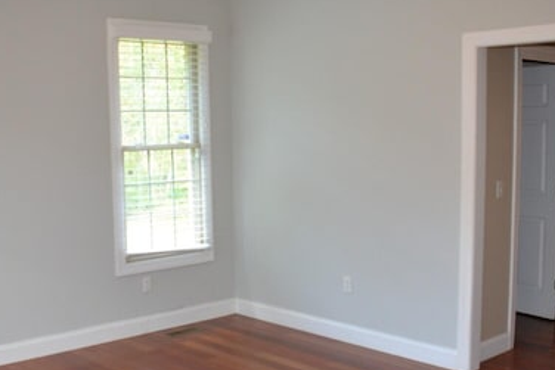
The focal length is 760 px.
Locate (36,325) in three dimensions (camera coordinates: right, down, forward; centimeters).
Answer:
(-161, 93, 499)

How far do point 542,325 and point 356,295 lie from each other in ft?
4.98

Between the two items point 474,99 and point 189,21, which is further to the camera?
point 189,21

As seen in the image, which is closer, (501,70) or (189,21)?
(501,70)

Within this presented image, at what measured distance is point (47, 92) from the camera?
16.3ft

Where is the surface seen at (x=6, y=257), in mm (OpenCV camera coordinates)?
(-1740, 463, 4819)

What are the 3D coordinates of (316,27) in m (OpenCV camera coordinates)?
(0.27, -1.08, 5.35)

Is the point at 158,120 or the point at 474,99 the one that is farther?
the point at 158,120

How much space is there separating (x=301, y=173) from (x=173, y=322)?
4.90 ft

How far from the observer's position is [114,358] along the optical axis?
16.3 feet

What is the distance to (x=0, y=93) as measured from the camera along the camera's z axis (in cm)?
475

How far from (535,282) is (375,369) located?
1.83 meters

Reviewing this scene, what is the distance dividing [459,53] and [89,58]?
2404 mm

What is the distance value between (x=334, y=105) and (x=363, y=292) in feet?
4.24

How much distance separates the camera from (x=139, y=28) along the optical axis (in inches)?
211

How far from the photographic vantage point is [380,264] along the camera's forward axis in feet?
16.7

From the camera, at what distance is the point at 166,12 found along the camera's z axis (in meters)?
5.55

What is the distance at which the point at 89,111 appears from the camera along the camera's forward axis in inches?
204

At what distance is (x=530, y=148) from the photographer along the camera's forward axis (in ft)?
19.3

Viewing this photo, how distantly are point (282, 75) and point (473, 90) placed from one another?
1.59m

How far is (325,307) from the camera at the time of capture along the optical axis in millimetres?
5473
